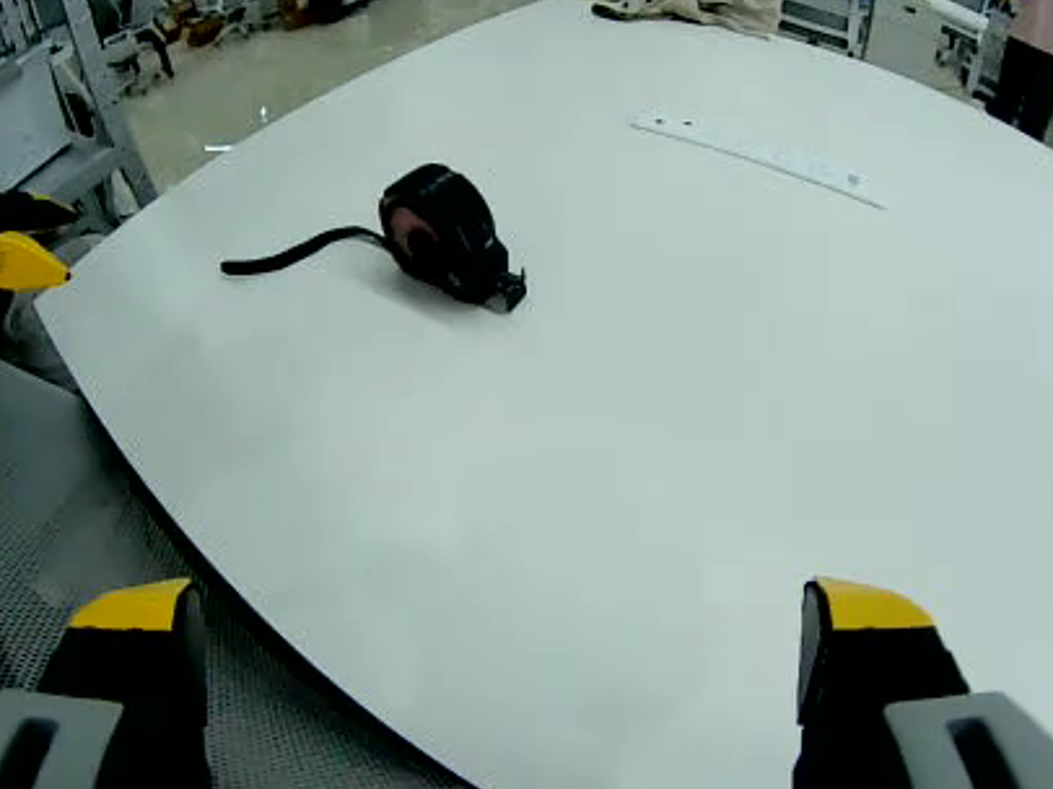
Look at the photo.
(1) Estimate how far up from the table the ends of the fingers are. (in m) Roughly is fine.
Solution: The drop is 0.14 meters.
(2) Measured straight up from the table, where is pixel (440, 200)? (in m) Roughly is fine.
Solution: It's 0.08 meters up.
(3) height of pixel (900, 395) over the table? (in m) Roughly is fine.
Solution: Its height is 0.00 meters.
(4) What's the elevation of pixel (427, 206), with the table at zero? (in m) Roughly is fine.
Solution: Its height is 0.08 meters.
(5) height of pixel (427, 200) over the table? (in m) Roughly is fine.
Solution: It's 0.08 meters up.
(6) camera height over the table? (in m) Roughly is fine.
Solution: It's 0.27 meters up.
